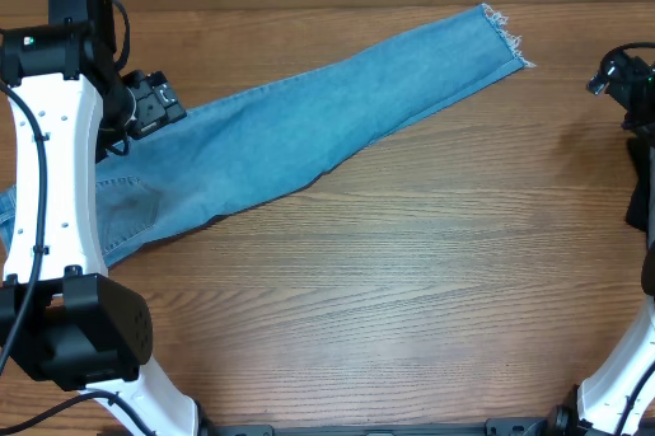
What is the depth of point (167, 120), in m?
0.696
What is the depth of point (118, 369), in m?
0.492
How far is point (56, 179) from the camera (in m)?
0.459
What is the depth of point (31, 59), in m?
0.492
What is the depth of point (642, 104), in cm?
77.4
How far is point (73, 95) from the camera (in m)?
0.483
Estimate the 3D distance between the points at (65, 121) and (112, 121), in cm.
15.7
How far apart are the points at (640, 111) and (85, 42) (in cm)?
68.5
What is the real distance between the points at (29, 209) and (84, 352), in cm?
12.4
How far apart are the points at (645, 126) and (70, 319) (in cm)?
74.9
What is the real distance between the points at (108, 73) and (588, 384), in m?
0.624
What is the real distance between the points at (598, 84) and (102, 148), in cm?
66.4
